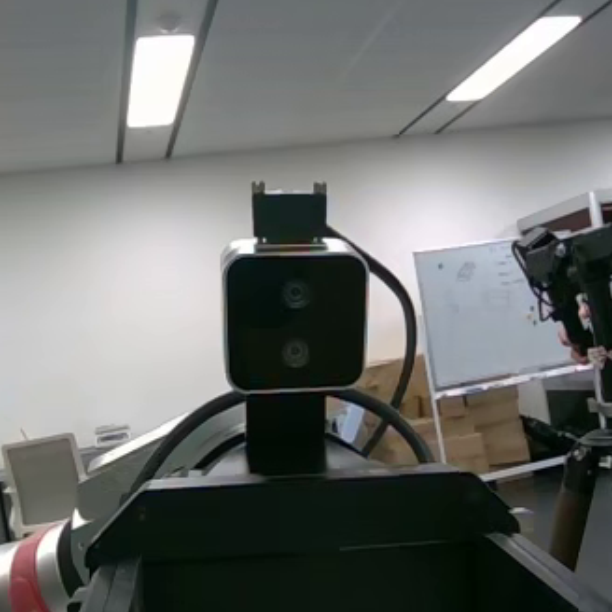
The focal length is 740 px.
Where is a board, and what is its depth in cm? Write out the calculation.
Position in the image: (476, 312)
Endpoints: (481, 244), (503, 378)
Span in pixels = sqrt((503 - 481)**2 + (378 - 244)**2) = 136 px
Physical span ~ 90.2 cm
Distance = focal length * physical span / span in pixels = 740 * 90.2 / 136 = 490.8 cm
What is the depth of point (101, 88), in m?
3.98
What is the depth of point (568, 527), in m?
1.05
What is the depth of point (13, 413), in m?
4.78
